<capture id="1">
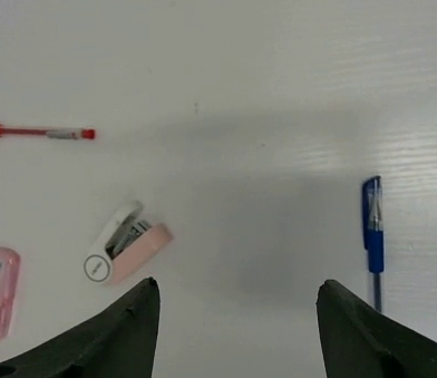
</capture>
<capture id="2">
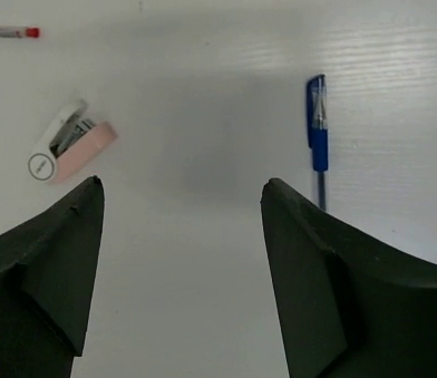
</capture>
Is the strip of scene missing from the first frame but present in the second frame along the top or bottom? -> Bottom.
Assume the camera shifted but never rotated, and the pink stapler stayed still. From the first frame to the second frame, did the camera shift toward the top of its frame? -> No.
